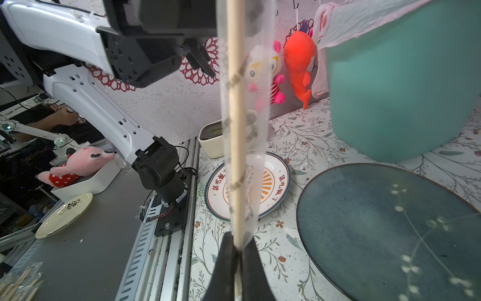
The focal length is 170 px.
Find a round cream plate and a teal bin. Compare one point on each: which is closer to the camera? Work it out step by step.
Round cream plate: pixel (76, 206), depth ≈ 57.3 cm
Teal bin: pixel (404, 73), depth ≈ 23.7 cm
Comparison: 23.7 < 57.3
Closer: teal bin
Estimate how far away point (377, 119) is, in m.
0.297
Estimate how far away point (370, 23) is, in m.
0.224
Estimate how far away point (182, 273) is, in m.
0.290
